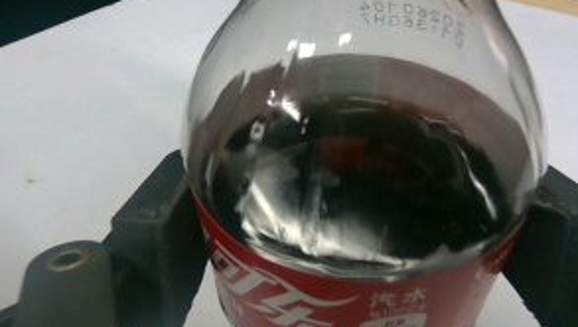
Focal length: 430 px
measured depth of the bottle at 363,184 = 6.0 cm.
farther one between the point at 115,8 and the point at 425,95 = The point at 115,8.
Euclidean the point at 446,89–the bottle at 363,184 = 1.8 cm.
